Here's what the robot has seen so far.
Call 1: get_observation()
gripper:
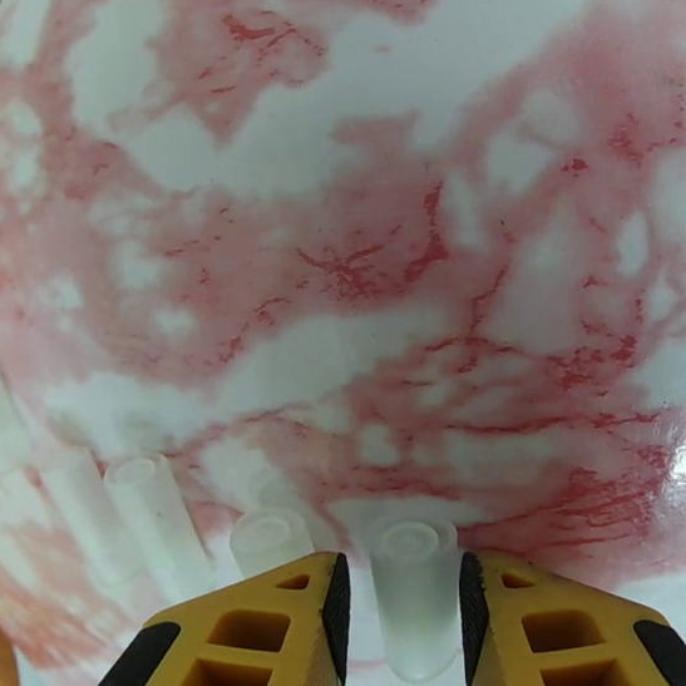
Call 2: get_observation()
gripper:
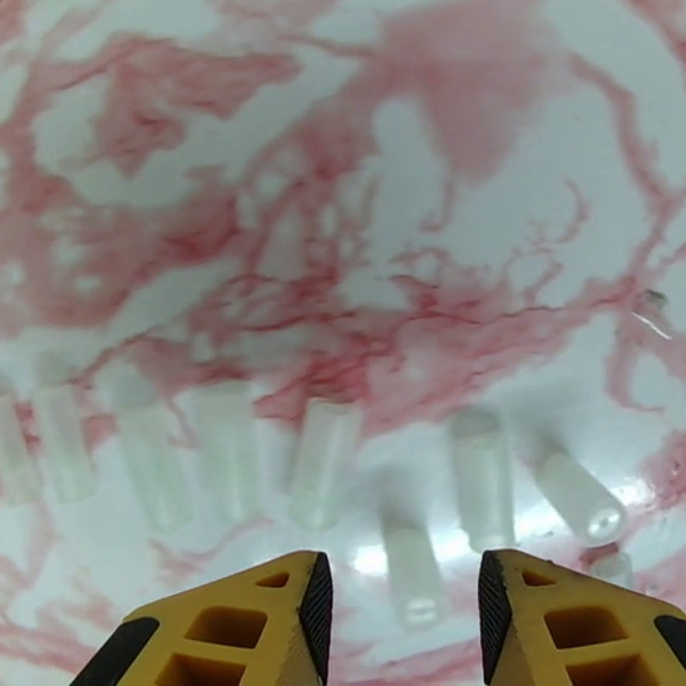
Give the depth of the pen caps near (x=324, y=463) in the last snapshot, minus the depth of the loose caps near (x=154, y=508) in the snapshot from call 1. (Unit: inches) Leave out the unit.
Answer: 1.8
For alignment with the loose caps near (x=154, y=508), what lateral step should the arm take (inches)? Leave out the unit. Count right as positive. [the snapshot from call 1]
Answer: -2.3
